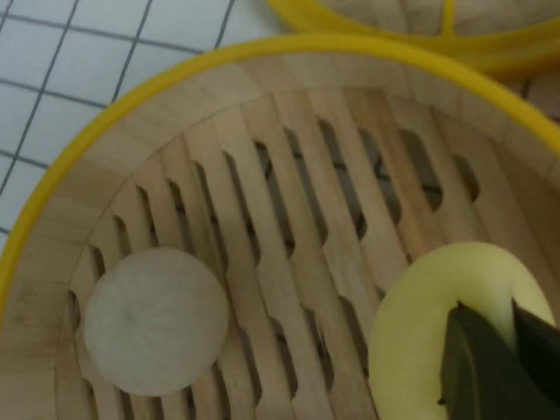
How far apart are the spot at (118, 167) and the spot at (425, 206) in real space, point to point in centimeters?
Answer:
12.2cm
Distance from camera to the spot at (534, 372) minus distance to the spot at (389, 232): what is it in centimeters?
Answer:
-10.9cm
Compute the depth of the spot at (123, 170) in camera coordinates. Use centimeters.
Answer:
22.0cm
